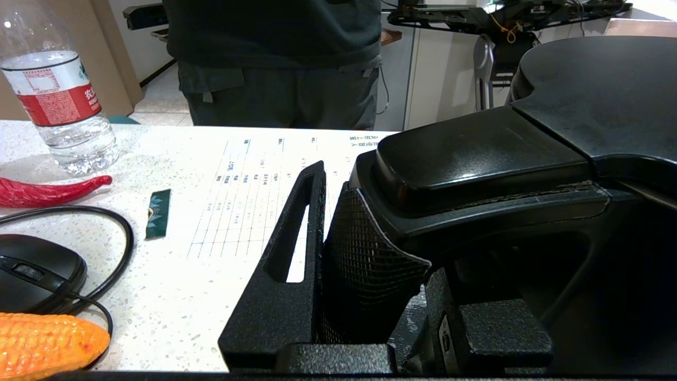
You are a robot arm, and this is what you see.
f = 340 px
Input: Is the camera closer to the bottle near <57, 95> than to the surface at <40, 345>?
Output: No
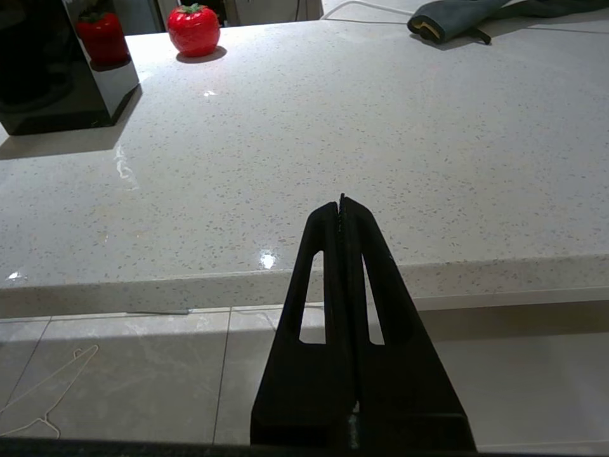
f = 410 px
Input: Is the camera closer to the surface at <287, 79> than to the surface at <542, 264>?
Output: No
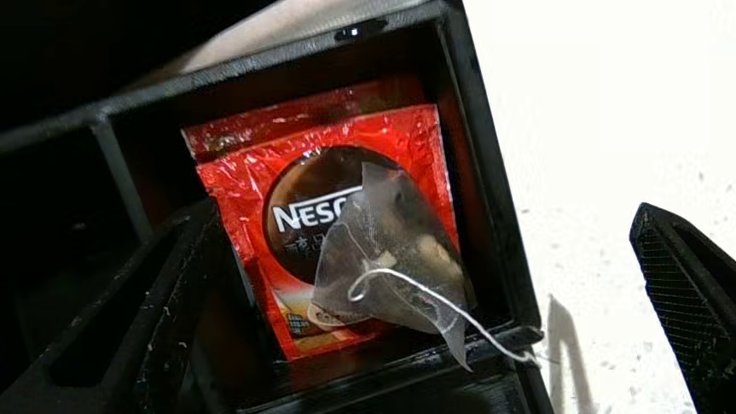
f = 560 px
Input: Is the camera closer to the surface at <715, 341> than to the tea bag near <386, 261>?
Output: Yes
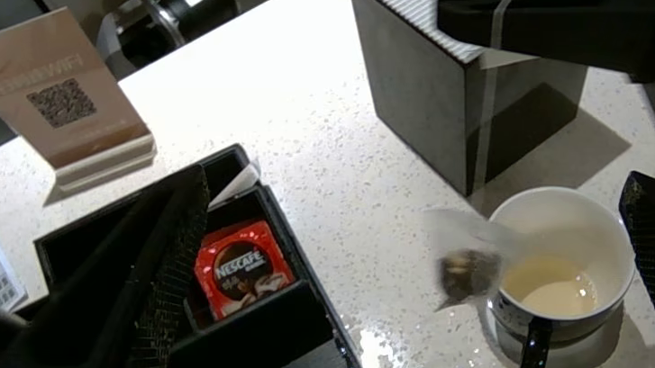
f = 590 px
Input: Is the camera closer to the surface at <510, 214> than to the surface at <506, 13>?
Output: No
